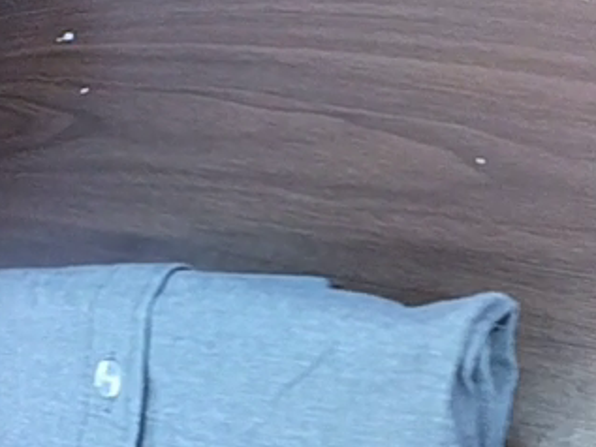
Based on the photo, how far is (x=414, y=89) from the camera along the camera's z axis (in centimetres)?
24.1

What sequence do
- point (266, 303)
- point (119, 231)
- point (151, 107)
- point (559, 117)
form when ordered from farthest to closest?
1. point (151, 107)
2. point (119, 231)
3. point (559, 117)
4. point (266, 303)

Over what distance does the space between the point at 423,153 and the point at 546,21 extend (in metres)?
0.077

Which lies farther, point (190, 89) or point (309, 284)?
point (190, 89)

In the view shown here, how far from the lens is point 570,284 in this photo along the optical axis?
188 mm

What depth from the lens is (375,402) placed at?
0.158 metres

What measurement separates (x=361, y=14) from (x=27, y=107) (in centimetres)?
19.2

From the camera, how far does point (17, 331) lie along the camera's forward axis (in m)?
0.222

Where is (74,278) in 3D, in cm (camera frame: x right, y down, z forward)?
(-8.0, 1.9, 21.9)

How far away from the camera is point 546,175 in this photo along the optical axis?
207 mm

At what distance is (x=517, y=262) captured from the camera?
198 mm

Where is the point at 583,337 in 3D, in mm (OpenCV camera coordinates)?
(88, 33, 180)

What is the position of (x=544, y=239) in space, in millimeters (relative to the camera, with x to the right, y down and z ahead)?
(80, 4, 198)

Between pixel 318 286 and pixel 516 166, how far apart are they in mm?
83

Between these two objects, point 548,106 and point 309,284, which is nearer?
point 309,284

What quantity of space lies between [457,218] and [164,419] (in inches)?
4.60

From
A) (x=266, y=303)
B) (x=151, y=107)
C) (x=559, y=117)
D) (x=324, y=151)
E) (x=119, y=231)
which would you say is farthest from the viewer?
(x=151, y=107)

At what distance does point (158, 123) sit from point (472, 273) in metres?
0.159

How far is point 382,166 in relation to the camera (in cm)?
23.2

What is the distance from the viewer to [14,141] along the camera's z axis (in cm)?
32.7

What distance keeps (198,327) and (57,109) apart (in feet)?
0.627

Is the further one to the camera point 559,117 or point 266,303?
point 559,117

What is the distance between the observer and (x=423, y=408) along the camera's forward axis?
0.151m
